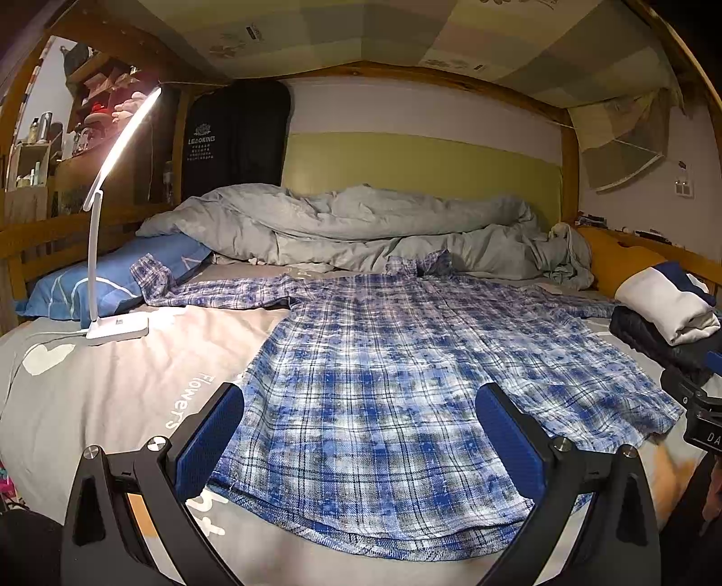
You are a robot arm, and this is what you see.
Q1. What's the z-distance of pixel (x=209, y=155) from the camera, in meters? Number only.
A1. 1.025

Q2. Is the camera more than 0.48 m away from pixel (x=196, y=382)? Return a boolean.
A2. false

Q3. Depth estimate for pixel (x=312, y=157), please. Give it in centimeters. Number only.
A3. 113.2

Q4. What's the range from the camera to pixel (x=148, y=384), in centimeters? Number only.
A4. 25.5

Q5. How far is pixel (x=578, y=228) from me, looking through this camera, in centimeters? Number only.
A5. 99.9

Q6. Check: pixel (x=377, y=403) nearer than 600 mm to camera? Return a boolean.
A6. true

